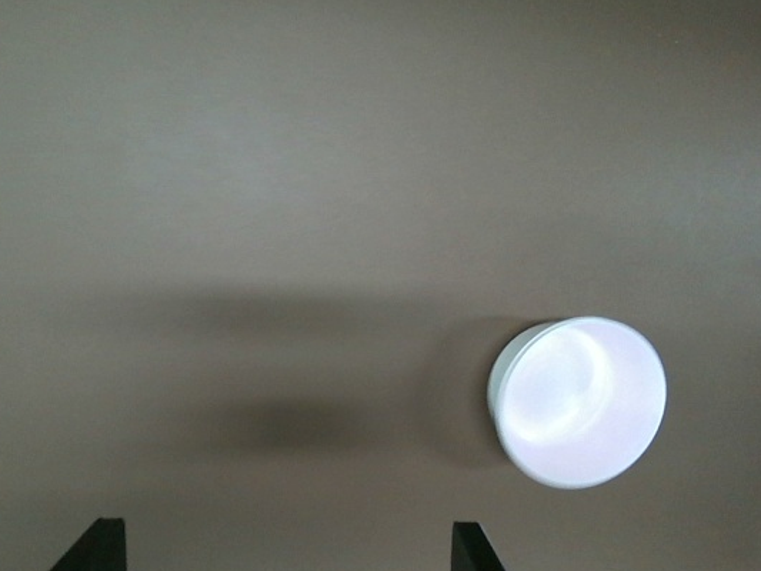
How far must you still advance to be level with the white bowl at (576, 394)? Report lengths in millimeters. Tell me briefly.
258 mm forward.
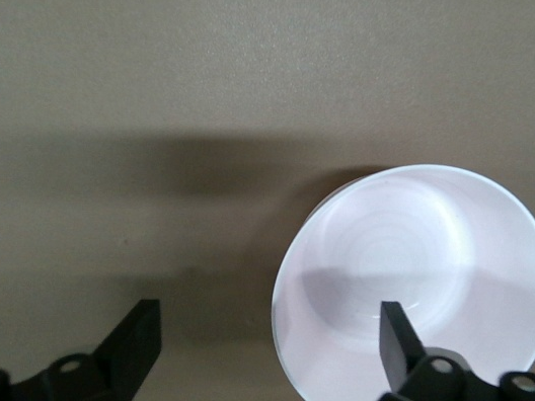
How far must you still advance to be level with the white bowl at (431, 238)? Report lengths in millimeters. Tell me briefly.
39 mm forward.
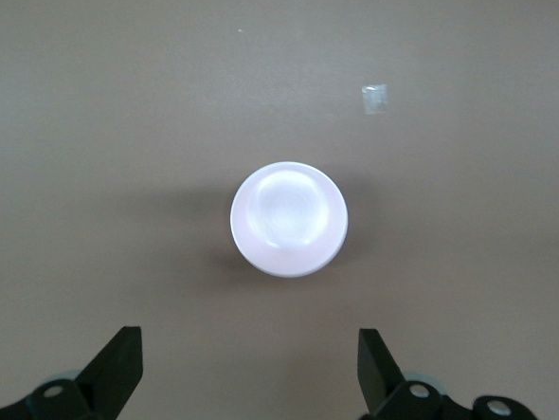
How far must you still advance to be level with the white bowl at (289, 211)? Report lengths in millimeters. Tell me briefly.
264 mm forward.
